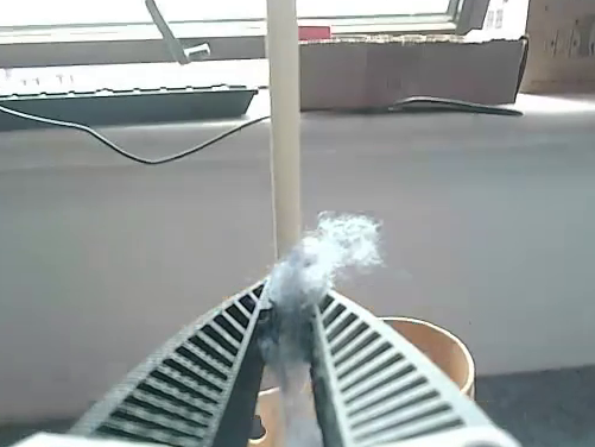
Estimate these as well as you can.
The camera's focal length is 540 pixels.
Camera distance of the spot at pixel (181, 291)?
0.496 m
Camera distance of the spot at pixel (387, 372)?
0.099 m
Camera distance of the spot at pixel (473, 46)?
0.432 m
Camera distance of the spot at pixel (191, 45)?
0.784 m
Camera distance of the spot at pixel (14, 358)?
0.500 m
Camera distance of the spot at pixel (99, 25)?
0.768 m
